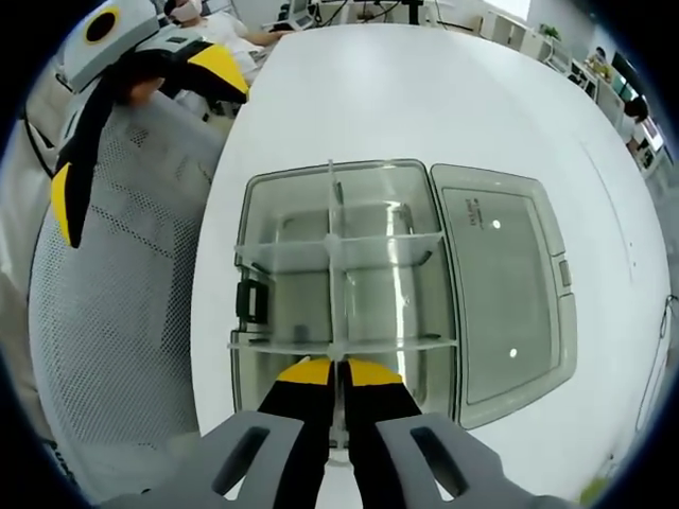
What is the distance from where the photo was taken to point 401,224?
16.0 centimetres

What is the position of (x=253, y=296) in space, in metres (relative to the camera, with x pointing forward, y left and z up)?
(0.129, 0.054, -0.023)

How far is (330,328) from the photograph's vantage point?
145 millimetres

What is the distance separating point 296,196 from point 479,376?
0.551 feet

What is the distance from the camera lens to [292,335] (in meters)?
0.147

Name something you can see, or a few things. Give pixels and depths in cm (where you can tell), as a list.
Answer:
- clear divider (331, 266)
- open plastic box (246, 212): 12.9 cm
- lid (504, 287): 11.3 cm
- mesh chair (118, 276)

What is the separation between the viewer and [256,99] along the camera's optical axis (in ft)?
0.818

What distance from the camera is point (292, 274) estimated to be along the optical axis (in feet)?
0.528

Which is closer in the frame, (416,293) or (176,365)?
(416,293)

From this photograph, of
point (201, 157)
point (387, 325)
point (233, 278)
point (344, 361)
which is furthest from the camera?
point (201, 157)

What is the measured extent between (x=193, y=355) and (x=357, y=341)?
143 mm

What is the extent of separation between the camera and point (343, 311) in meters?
0.138

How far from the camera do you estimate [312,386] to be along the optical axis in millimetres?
77

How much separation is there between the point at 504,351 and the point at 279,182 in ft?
0.590

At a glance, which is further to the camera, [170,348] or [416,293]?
[170,348]

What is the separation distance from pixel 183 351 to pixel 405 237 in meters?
0.252

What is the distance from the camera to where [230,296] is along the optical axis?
0.536 ft

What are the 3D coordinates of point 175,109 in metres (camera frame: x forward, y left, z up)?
(0.160, 0.188, 0.171)
